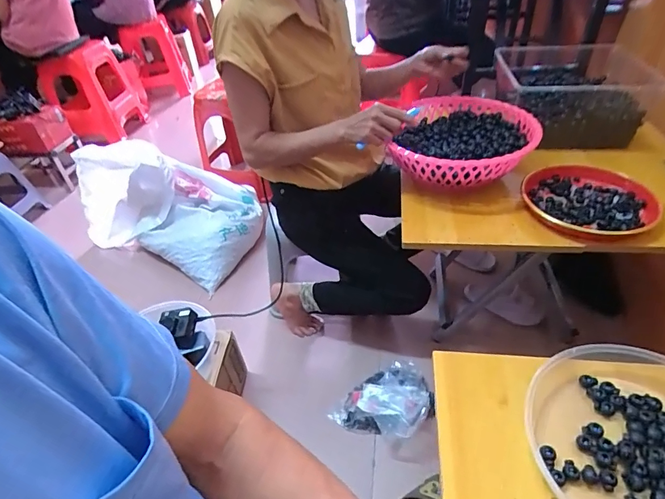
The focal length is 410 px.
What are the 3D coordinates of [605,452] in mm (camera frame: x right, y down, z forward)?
(279, 208, 418)

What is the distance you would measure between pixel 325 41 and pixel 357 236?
1.483 feet

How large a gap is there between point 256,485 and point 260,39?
0.73 metres

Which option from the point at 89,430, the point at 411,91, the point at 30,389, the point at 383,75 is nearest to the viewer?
the point at 30,389

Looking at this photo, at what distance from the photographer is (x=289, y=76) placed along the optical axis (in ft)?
2.60

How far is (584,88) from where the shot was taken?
0.87m

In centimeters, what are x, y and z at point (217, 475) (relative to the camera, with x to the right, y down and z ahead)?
(-10.2, 20.0, 36.1)

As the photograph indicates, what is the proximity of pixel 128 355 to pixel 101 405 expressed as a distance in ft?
0.13

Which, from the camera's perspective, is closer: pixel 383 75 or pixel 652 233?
pixel 652 233

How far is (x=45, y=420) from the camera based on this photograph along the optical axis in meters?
0.21

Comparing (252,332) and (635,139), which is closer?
(635,139)

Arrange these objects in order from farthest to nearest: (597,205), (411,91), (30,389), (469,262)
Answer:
(411,91), (469,262), (597,205), (30,389)

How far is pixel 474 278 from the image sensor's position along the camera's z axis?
57.04 inches

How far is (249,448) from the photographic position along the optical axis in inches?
14.22

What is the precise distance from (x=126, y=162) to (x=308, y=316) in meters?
0.83

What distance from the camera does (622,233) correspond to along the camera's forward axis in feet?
2.22

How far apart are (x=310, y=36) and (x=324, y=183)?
0.30 m

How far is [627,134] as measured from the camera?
928mm

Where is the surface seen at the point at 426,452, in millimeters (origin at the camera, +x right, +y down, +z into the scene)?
(210, 455, 913)

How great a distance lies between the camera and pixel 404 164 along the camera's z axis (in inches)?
31.05

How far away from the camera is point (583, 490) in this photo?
0.40 metres

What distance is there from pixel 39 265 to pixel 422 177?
67.0 cm

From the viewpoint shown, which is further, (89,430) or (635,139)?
(635,139)
